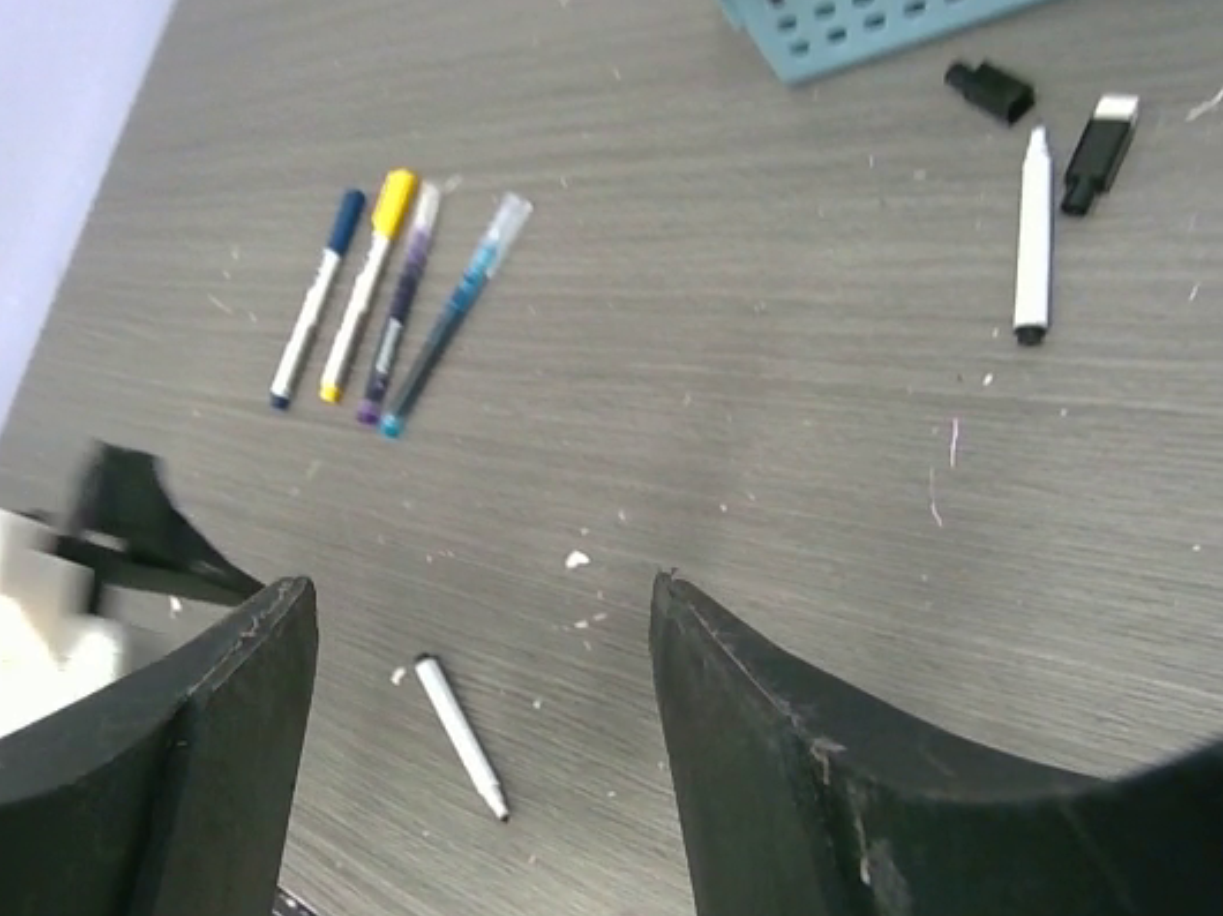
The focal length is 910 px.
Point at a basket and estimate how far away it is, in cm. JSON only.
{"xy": [827, 3], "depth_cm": 34.3}
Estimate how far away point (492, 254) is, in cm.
46.6
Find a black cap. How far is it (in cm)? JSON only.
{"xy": [991, 88], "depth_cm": 33.0}
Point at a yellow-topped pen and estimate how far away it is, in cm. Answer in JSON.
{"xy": [395, 194], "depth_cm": 52.0}
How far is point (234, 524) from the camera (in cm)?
53.3
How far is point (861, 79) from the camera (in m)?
0.38
